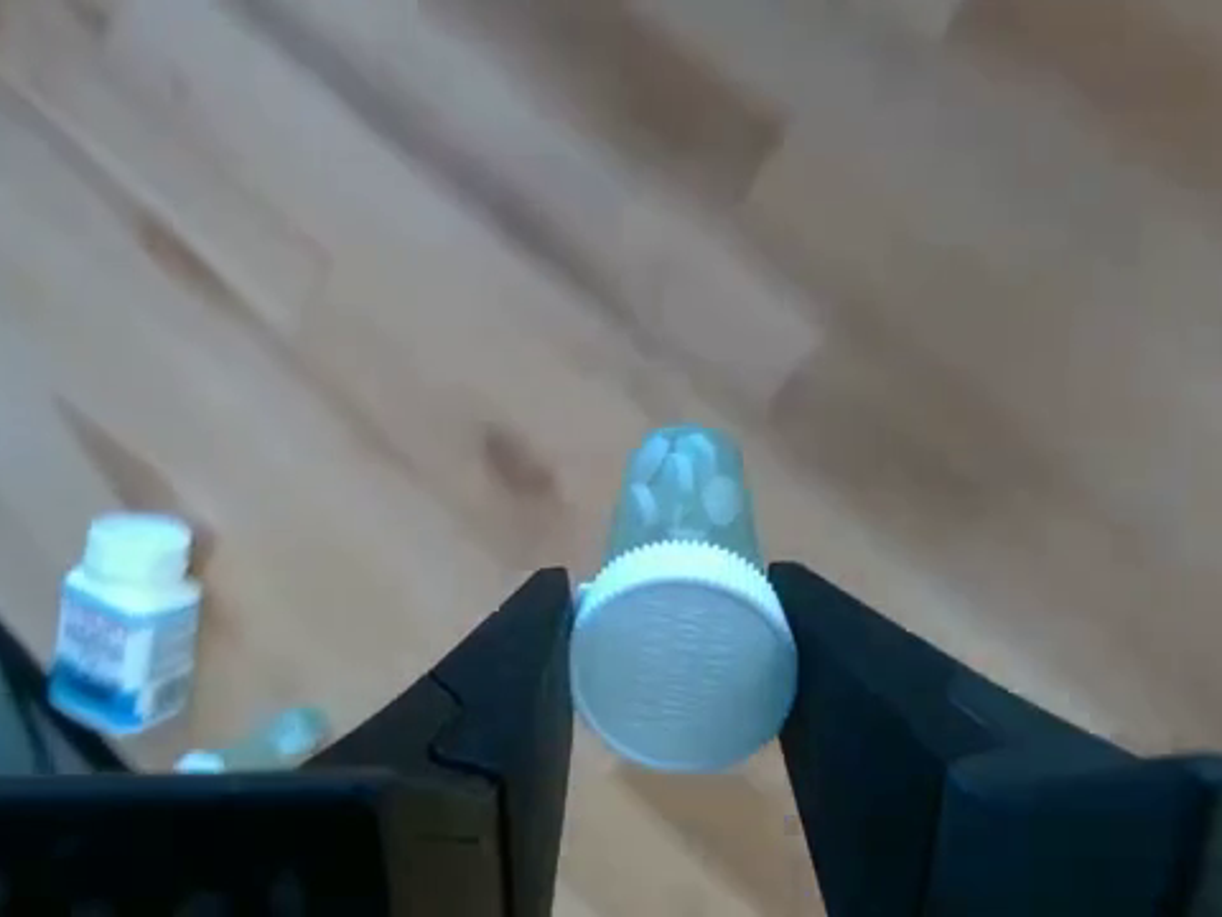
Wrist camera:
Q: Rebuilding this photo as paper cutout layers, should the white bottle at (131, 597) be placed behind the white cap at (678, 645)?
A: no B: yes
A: B: yes
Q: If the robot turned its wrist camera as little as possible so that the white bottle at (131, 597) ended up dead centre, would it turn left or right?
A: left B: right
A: A: left
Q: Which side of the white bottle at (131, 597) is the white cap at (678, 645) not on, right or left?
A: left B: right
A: A: left
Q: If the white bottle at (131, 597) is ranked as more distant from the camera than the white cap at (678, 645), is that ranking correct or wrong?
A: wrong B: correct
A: B: correct
